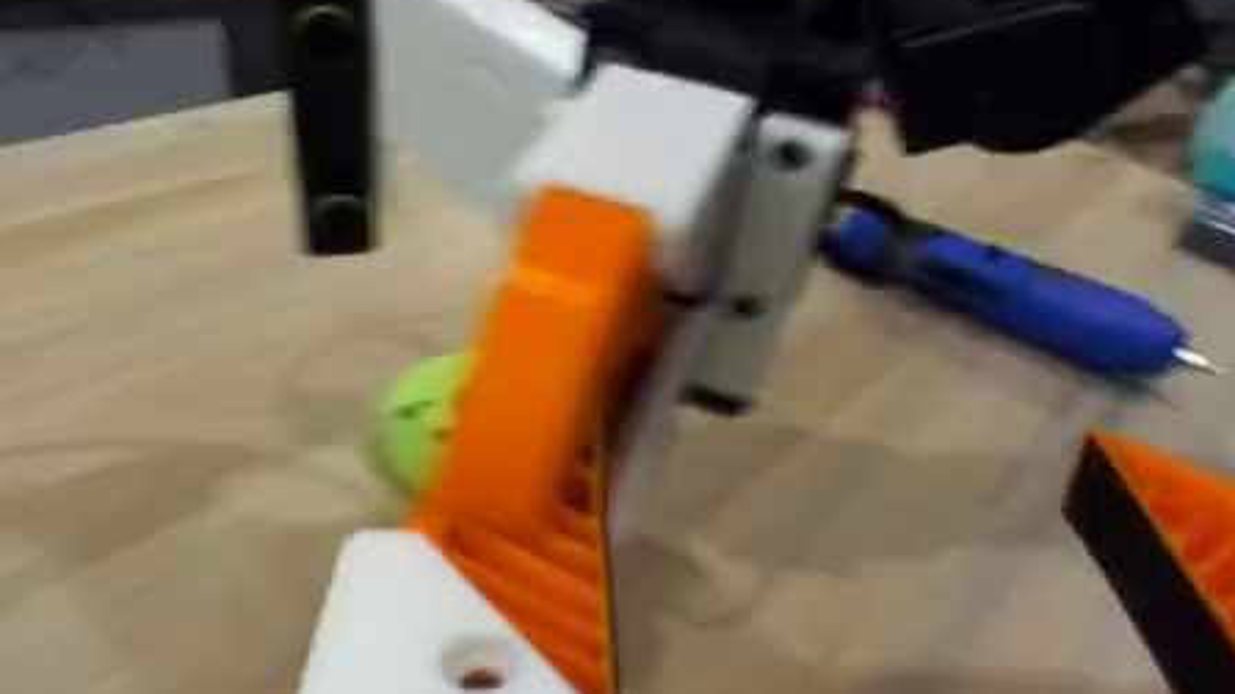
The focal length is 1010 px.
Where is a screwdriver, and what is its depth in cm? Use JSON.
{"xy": [1076, 316], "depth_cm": 55.9}
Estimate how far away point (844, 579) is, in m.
0.409
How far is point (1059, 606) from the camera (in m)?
0.418
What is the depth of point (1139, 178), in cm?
86.3
